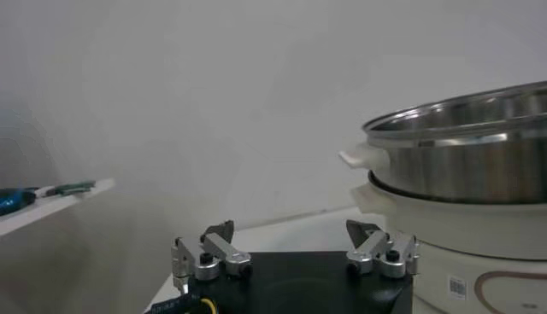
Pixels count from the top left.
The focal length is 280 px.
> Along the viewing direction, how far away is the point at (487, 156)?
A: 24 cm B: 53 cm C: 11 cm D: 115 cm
A: 24 cm
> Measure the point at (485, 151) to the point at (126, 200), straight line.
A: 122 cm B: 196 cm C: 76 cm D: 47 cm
C: 76 cm
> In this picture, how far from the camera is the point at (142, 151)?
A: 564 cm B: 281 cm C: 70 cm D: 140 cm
C: 70 cm
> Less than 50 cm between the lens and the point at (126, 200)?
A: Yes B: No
B: No
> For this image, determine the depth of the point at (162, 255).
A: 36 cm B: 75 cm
B: 75 cm
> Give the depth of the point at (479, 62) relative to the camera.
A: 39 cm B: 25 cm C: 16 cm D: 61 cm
D: 61 cm
